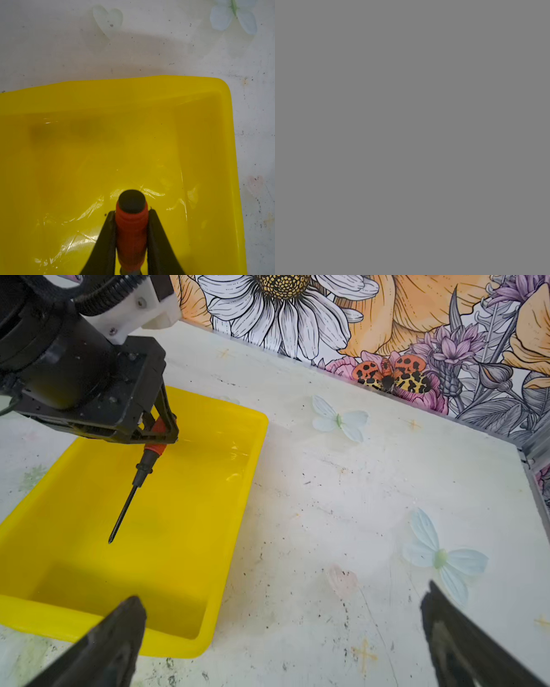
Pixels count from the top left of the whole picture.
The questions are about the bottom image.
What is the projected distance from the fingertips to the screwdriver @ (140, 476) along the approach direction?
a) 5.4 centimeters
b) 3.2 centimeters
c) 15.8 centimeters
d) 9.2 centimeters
c)
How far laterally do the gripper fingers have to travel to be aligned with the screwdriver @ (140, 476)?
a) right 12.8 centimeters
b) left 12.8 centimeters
b)
